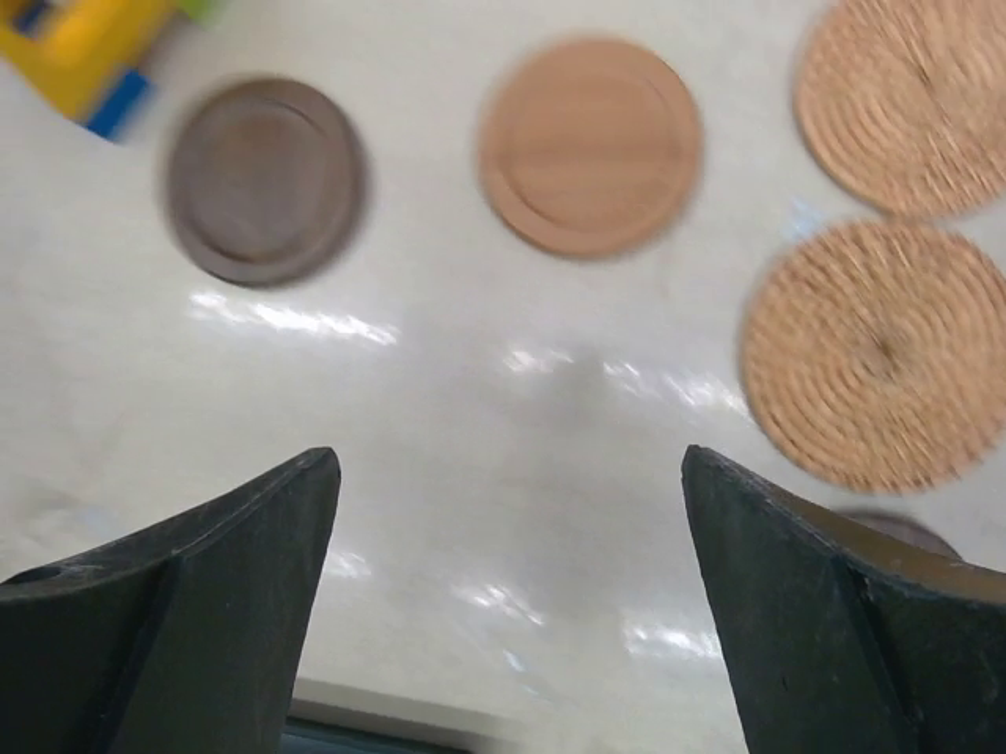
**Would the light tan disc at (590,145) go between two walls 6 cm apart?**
No.

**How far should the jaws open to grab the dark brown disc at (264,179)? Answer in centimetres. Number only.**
9.0

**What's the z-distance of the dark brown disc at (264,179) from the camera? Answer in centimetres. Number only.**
26.0

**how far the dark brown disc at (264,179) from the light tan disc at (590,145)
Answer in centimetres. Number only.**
13.7

